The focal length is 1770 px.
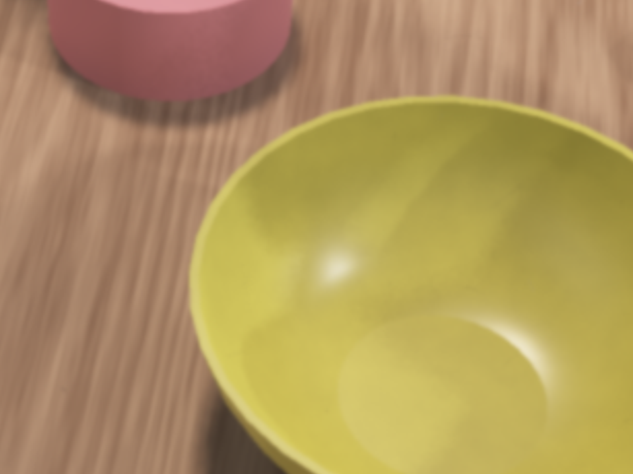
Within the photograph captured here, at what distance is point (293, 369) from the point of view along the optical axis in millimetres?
628

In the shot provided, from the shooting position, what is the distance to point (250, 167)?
2.025ft

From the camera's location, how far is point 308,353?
2.089 ft

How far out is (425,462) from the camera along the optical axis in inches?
24.14

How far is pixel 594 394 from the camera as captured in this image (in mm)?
632

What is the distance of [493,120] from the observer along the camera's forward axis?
25.55 inches

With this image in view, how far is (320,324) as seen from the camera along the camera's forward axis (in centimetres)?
64.5
